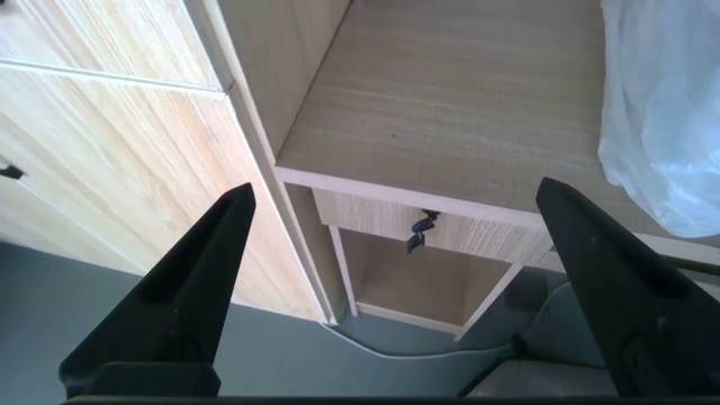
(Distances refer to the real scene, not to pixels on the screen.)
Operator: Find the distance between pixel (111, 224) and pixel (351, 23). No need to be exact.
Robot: Approximately 22 inches.
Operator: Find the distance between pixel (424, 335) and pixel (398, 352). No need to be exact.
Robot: Approximately 3 inches.
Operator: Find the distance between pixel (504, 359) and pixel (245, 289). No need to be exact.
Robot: Approximately 27 inches.
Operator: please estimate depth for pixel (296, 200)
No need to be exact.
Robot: Approximately 19 inches.
